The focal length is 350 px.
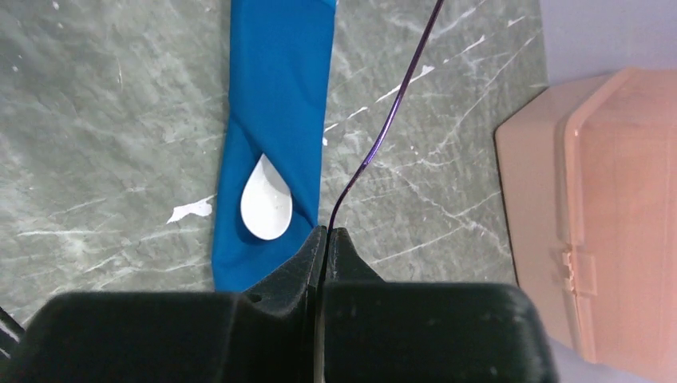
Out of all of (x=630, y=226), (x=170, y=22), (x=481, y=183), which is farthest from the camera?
(x=481, y=183)

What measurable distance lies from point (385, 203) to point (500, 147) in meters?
0.221

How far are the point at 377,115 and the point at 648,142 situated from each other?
28.1 centimetres

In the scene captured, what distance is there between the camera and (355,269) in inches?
3.67

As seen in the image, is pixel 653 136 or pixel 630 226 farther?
pixel 630 226

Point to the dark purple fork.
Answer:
(389, 120)

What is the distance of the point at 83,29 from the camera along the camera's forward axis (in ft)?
0.705

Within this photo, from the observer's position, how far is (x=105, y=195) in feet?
0.765

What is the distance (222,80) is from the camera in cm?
26.9

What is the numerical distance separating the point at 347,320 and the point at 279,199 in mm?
258

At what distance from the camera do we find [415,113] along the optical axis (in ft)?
1.319

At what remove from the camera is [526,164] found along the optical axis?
470mm

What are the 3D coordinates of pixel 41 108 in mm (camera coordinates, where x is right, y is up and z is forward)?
(-184, 50, 208)

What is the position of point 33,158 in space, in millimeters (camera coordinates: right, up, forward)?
(-190, 19, 209)

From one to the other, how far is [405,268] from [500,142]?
9.11 inches

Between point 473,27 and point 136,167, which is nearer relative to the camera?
point 136,167

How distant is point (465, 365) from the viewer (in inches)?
1.14

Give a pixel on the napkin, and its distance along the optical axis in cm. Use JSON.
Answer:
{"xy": [275, 120], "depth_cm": 27.3}

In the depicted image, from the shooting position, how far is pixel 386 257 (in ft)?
1.325
